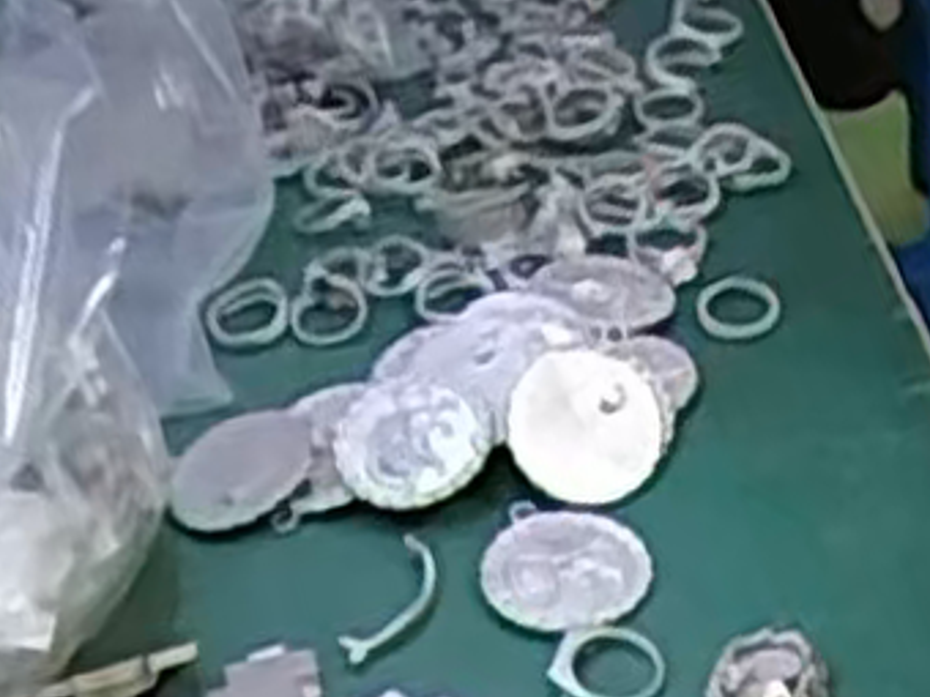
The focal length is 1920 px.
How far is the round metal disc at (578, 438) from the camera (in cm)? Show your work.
Endpoints: (505, 428), (674, 428)
True size: about 3.9 cm
Apparent size = 674 - 505 = 169 px
Depth = focal length * true size / apparent size = 1920 * 3.9 / 169 = 44.3 cm
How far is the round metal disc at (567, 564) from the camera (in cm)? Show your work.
Endpoints: (478, 570), (654, 570)
True size: about 3.9 cm
Apparent size = 654 - 478 = 176 px
Depth = focal length * true size / apparent size = 1920 * 3.9 / 176 = 42.5 cm
